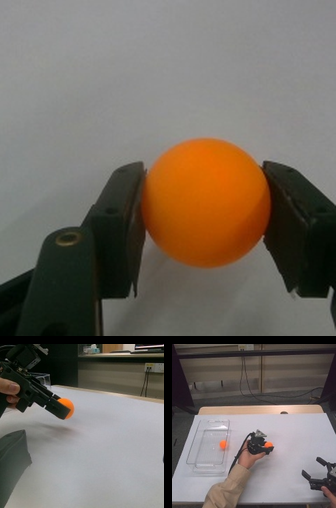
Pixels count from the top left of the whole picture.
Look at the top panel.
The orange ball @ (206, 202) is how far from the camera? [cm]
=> Estimated at 7 centimetres.
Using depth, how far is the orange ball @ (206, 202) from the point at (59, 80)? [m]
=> Roughly 0.15 metres in a straight line.
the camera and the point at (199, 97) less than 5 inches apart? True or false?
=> false
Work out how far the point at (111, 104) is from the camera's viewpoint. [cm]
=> I'd estimate 18 centimetres.
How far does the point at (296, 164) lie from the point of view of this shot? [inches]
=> Maybe 7 inches.
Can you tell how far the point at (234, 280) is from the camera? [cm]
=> Its depth is about 13 centimetres.
